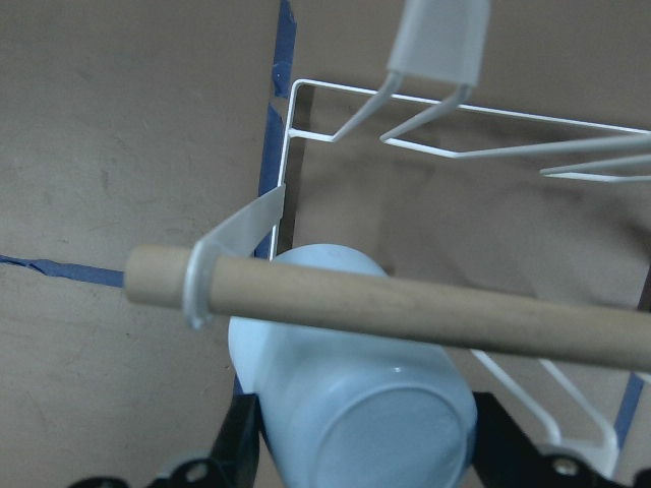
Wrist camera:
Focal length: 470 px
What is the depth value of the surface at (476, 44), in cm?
About 20.0 centimeters

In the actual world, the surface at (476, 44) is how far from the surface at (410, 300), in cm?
About 14.8 centimeters

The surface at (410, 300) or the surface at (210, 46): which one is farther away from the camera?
The surface at (210, 46)

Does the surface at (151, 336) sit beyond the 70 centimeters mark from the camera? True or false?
False

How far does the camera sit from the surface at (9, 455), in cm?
About 30.8 centimeters

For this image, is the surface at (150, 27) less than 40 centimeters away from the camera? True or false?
True

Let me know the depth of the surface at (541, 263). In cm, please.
About 26.9 centimeters

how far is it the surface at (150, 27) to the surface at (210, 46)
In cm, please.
About 3.4 centimeters

